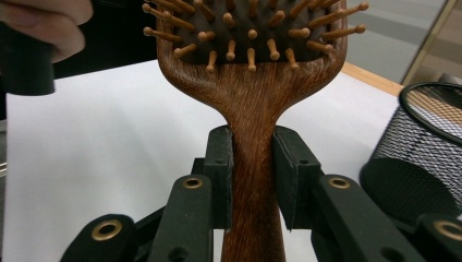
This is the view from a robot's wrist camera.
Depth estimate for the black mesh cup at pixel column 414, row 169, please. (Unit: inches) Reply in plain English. Looks like 7.1 inches.
